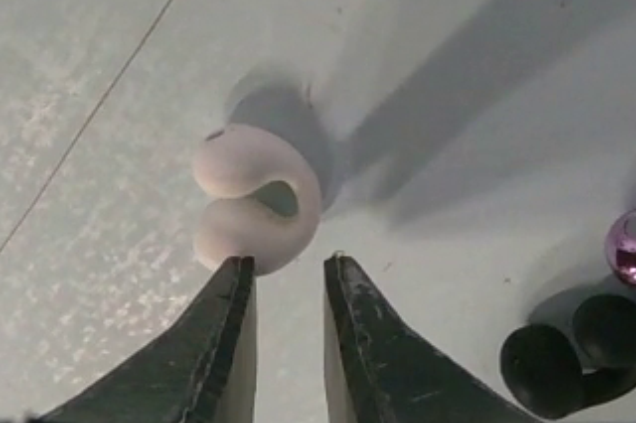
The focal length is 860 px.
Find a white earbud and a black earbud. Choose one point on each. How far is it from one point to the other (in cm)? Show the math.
White earbud: pixel (241, 159), depth ≈ 14.8 cm
Black earbud: pixel (605, 342), depth ≈ 14.4 cm
Gap across the image ≈ 6.9 cm
Depth gap = 14.8 − 14.4 = 0.4 cm
Straight-line distance = √(gap across the image² + depth gap²) = √(6.9² + 0.4²) = 6.9 cm
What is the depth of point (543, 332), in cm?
15.1
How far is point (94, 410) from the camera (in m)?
0.080
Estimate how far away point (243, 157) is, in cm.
14.8
